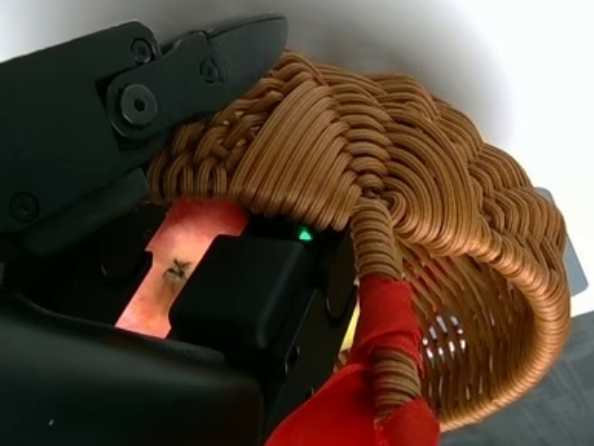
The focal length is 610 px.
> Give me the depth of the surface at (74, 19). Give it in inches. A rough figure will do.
Roughly 8 in from the viewpoint.
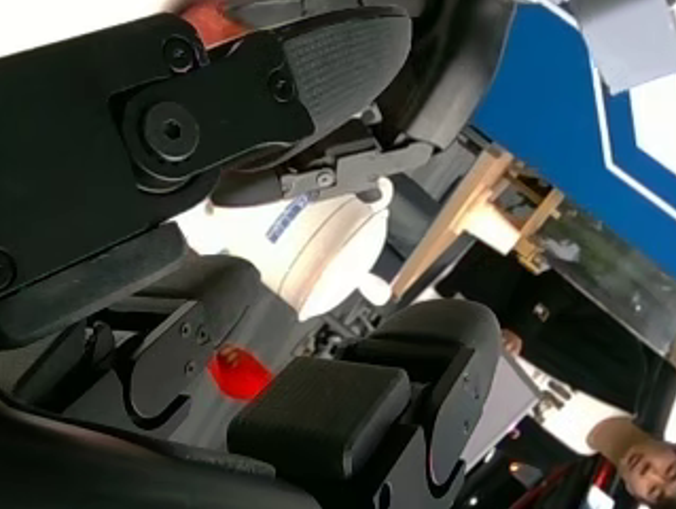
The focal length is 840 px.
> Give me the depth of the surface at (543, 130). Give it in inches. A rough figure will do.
Roughly 49 in from the viewpoint.
